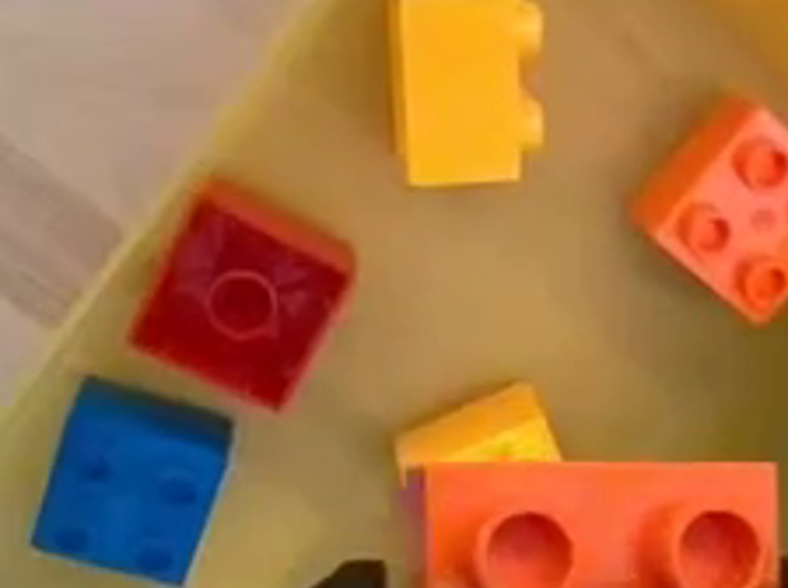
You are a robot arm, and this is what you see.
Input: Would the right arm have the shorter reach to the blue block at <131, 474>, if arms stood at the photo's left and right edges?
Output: no
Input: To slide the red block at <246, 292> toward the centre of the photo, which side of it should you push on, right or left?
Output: left
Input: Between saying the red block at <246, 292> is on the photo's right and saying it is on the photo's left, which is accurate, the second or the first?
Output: the second
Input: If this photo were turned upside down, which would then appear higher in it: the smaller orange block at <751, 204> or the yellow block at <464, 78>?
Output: the smaller orange block
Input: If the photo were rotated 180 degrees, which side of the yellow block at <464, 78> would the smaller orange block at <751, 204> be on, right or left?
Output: left
